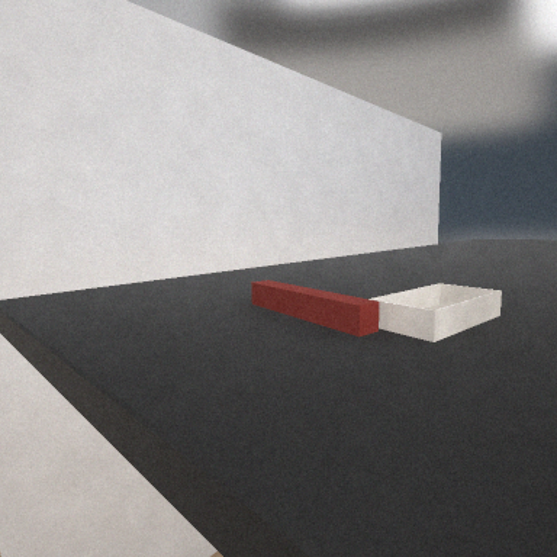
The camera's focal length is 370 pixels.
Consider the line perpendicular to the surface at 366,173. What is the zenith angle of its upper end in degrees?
90

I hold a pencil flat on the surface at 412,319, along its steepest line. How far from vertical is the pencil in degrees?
0

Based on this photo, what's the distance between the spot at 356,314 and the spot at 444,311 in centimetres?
6

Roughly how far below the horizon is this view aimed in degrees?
8

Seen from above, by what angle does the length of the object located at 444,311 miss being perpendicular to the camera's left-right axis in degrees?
54

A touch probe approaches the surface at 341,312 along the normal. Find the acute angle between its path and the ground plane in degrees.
0

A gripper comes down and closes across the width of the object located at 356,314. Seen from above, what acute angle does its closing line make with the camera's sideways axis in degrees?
34

